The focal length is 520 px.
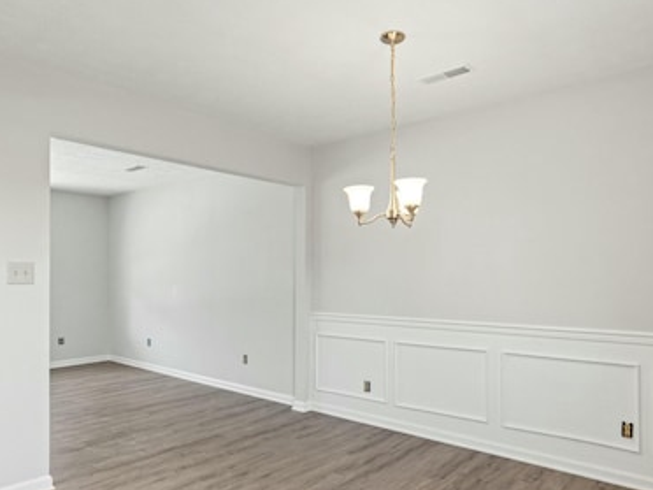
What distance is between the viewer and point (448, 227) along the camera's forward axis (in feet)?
13.5

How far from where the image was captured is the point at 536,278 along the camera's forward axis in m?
3.60

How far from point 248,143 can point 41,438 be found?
8.82 ft

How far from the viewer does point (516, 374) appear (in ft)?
12.0

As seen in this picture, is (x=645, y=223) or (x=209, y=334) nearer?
(x=645, y=223)

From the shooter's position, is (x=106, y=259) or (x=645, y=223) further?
(x=106, y=259)

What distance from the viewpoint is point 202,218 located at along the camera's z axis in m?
6.81

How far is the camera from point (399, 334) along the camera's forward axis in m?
4.41

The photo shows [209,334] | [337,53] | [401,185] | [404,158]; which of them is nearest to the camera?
[401,185]

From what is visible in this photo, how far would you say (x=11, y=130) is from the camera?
3217mm

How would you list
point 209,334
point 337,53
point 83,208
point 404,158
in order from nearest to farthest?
point 337,53 < point 404,158 < point 209,334 < point 83,208

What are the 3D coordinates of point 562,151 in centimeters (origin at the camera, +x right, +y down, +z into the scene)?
(164, -64, 352)

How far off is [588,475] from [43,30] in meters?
4.19

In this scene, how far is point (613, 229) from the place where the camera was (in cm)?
326

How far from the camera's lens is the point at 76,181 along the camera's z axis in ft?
23.7

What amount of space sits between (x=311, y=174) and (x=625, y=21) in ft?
10.1

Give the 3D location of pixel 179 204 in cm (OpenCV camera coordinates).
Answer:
(-196, -52, 720)

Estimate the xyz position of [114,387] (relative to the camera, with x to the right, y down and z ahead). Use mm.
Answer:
(-2543, 1739, 6331)

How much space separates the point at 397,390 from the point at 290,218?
2192 millimetres

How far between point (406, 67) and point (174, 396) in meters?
4.40

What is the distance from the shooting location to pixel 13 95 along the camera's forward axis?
3235mm

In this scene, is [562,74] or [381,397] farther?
[381,397]

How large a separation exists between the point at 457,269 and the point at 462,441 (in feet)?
4.45
